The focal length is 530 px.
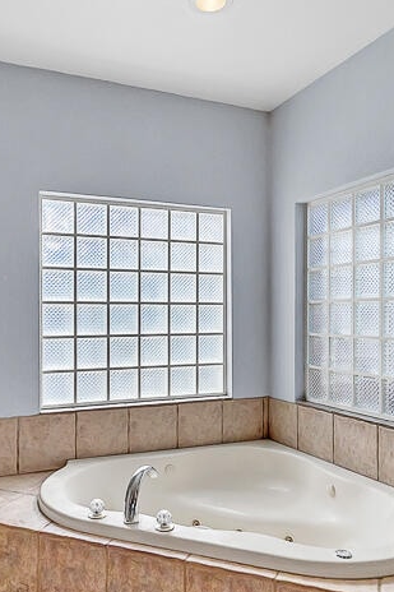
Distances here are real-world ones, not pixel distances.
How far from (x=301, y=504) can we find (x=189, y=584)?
1067 millimetres

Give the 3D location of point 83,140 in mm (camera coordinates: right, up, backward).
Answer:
(-576, 776, -2729)

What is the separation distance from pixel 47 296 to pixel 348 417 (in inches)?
63.3

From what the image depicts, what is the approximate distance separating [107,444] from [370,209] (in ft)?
5.70

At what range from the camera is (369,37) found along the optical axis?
94.1 inches

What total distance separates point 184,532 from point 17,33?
2131mm

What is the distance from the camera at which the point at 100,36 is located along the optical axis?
2362 mm

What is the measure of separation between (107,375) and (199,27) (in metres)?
1.69

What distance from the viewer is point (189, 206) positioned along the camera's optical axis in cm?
299

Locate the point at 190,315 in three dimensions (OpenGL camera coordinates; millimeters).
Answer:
(-38, -120, -3035)

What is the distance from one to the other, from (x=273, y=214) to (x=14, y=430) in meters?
1.86

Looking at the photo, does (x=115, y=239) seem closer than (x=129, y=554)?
No

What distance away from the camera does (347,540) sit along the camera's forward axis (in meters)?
2.20

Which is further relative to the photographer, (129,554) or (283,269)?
(283,269)

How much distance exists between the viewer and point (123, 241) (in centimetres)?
288

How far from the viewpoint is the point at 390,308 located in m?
2.40

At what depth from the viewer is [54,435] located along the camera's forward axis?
2561 mm

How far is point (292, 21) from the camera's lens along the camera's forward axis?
2265 millimetres

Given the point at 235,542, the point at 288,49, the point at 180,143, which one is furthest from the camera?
the point at 180,143

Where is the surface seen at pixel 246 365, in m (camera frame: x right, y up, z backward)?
(0.29, -0.41, -3.07)

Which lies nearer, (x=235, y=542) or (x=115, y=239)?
(x=235, y=542)

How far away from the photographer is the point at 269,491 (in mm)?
2732

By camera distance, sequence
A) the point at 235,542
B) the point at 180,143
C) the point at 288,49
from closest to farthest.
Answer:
the point at 235,542
the point at 288,49
the point at 180,143
